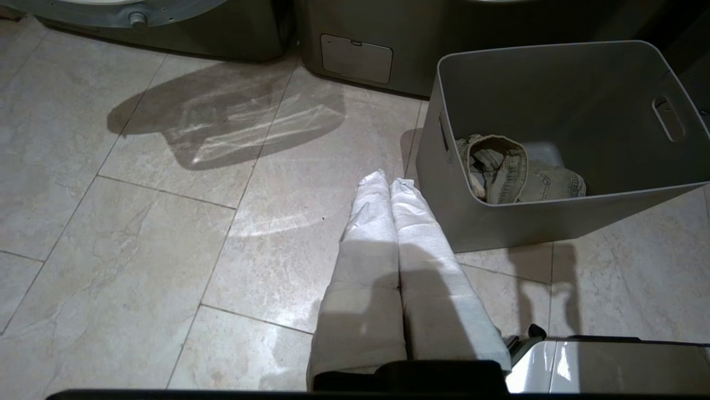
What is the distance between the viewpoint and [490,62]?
1.883 feet

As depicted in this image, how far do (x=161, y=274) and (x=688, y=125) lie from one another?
93.8 cm

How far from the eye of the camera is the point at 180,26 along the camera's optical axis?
841 mm

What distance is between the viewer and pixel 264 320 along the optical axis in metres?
0.686

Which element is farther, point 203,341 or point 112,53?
point 112,53

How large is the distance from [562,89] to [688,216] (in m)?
0.441

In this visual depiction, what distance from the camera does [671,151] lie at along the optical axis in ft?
1.811

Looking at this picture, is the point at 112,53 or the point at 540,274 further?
the point at 112,53

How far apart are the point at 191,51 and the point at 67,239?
1.710 ft

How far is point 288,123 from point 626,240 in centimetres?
79.2

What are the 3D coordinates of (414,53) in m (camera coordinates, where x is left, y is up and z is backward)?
(-0.128, 0.315, -0.745)

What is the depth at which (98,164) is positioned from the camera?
0.805m

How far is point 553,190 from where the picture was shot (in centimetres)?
74.2

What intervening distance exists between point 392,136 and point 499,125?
23.4 centimetres

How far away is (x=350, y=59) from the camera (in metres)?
0.804

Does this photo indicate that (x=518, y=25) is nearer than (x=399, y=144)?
Yes

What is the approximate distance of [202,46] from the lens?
886 mm

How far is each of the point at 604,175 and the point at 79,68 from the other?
124.4 centimetres

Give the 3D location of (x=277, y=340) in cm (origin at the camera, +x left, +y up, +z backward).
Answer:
(14.3, -25.4, -67.3)

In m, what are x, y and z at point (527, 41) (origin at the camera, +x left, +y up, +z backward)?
(-0.331, 0.310, -0.673)

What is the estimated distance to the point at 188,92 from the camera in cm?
88.3
